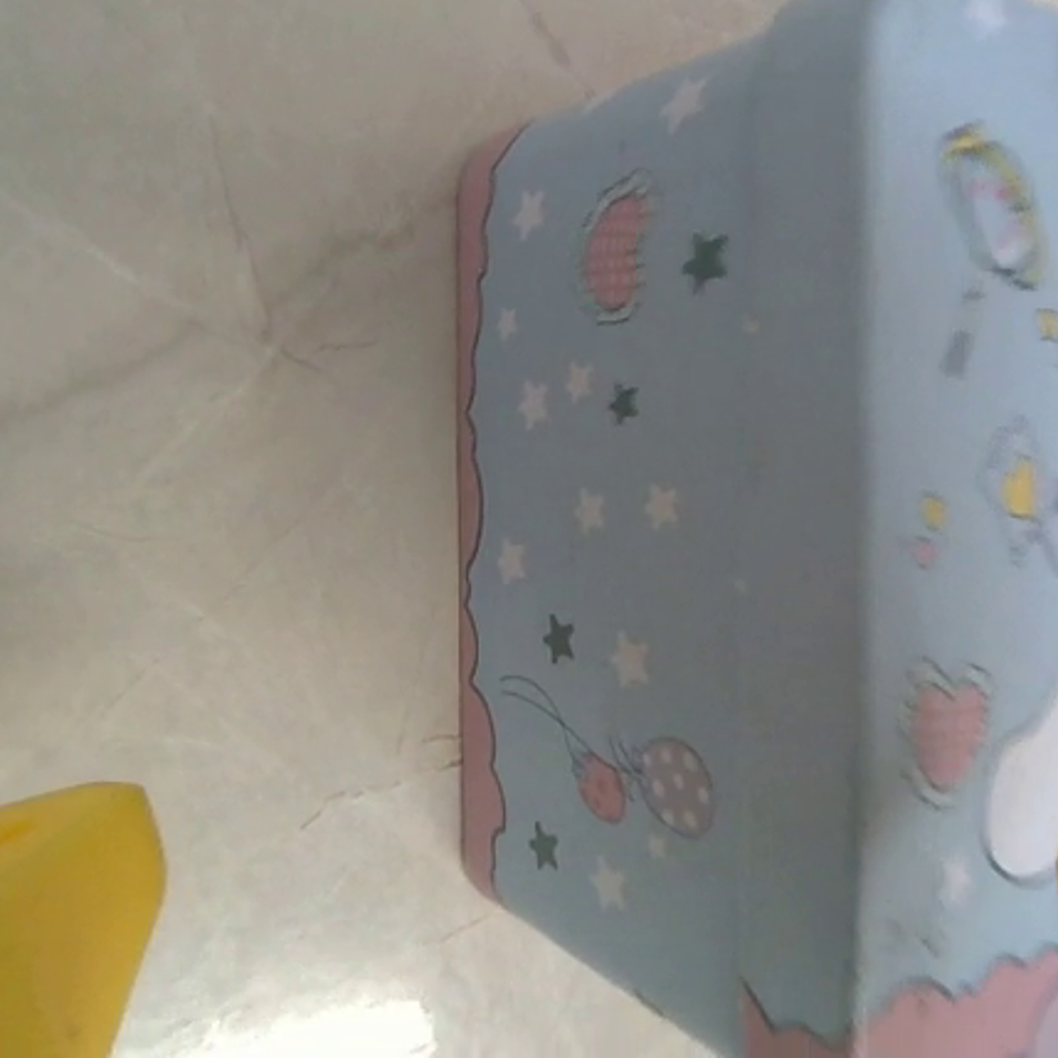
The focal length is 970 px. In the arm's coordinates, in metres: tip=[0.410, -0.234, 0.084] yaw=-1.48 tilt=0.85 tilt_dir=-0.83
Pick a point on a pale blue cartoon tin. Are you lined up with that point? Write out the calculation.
Pale blue cartoon tin: at (903, 356)
Going straight down, the gripper lands at: (327, 723)
Error right in the picture ≈ 0.021 m
Error up in the picture ≈ 0.046 m
Picture right, in the arm's axes = (cos(yaw), sin(yaw)) = (cos(-1.48), sin(-1.48)) = (0.091, -0.996)
Picture up, in the arm's axes = (-sin(yaw), cos(yaw)) = (0.996, 0.091)
Move = error right · picture right + error up · picture up = 0.021 · (0.091, -0.996) + 0.046 · (0.996, 0.091) = (0.048, -0.017) m
Goal = tip + move = (0.410, -0.234) + (0.048, -0.017) = (0.458, -0.251) m
Length of the move = √(0.048² + (-0.017)²) = 0.051 m
Lined up (within 0.02 m)? 0.051 ≥ 0.02, so no
